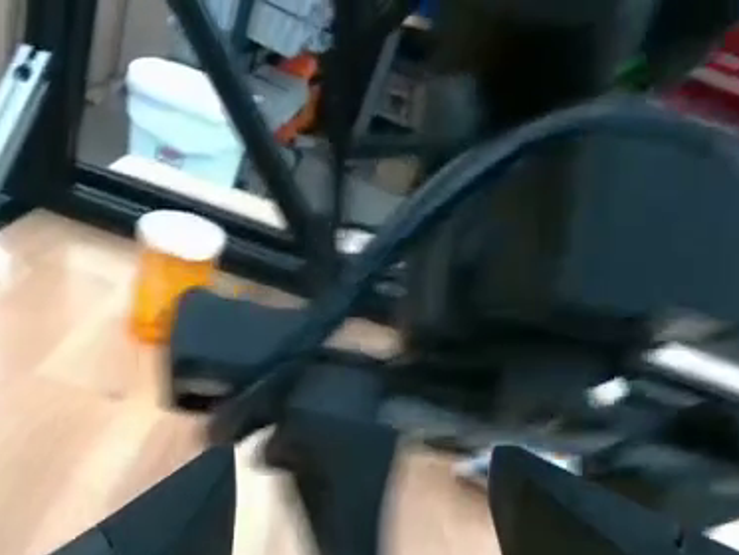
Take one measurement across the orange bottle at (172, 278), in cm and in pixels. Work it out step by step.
Real span ≈ 4.3 cm
Edge pixels: (136, 275), (213, 282)
Span in the image = sqrt((213 - 136)^2 + (282 - 275)^2) = 77 px
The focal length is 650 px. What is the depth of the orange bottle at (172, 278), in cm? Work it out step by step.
Depth = focal length * real span / span in the image = 650 * 4.3 / 77 = 36.3 cm
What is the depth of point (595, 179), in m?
0.12
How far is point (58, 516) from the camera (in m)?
0.25
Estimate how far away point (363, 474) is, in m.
0.15
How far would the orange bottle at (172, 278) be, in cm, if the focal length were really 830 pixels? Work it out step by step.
Depth = focal length * real span / span in the image = 830 * 4.3 / 77 = 46.4 cm
